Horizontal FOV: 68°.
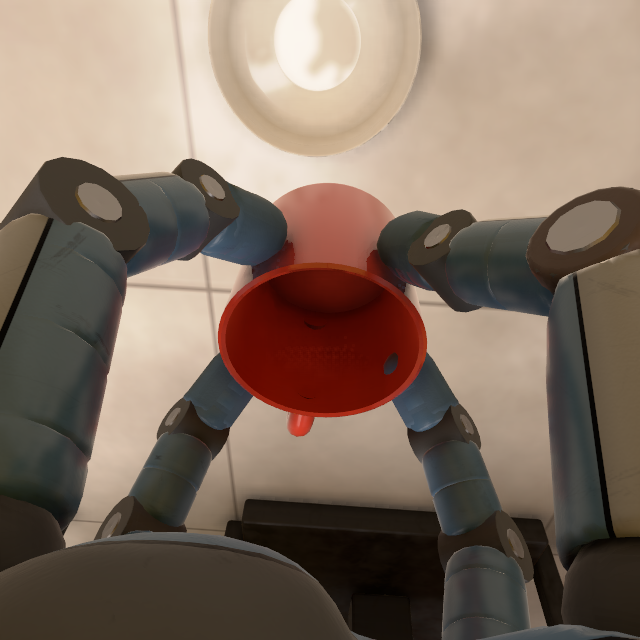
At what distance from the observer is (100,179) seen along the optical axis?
9.2 cm

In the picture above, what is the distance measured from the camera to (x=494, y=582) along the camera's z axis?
0.132m

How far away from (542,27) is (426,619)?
1.137 metres

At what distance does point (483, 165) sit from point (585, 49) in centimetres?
12.9

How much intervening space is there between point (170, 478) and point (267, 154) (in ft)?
1.370

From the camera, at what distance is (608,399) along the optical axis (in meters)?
0.061

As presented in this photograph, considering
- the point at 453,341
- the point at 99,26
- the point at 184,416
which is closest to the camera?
the point at 184,416

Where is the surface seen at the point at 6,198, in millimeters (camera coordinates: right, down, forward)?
(-365, -142, 556)

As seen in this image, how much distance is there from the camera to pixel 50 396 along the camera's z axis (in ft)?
0.200

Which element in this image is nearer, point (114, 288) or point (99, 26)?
point (114, 288)

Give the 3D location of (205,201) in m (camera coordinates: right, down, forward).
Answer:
(-0.029, -0.030, 0.119)

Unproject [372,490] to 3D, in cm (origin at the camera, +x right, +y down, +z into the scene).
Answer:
(9.6, 31.1, 87.0)

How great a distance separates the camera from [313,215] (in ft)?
0.538

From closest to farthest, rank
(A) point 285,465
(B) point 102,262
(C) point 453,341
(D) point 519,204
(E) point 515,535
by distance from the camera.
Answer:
(B) point 102,262 → (E) point 515,535 → (D) point 519,204 → (C) point 453,341 → (A) point 285,465

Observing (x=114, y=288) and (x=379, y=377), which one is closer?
(x=114, y=288)

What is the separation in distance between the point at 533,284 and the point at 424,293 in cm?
52.0

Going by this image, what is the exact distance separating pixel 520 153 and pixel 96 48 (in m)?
0.432

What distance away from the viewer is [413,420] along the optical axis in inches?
6.92

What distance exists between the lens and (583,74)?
1.470 ft

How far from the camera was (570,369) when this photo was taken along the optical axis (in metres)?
0.069

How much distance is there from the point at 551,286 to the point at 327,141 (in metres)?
0.414

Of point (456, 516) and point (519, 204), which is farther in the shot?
point (519, 204)

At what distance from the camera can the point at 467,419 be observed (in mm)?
178
